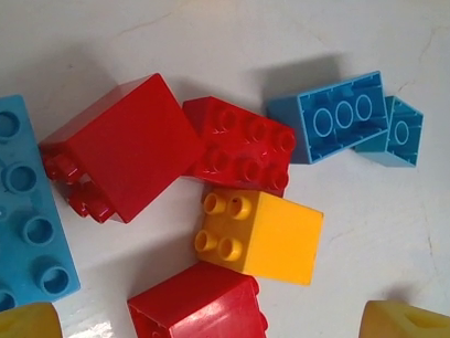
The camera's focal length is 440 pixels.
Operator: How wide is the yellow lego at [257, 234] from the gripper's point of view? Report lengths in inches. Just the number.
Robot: 1.2
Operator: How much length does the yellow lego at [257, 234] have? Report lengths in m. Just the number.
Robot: 0.048
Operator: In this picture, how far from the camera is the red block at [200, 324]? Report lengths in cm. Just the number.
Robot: 14.9
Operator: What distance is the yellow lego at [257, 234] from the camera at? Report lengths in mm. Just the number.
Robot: 163
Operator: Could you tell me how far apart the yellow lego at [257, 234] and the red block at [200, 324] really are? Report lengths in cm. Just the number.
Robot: 3.8
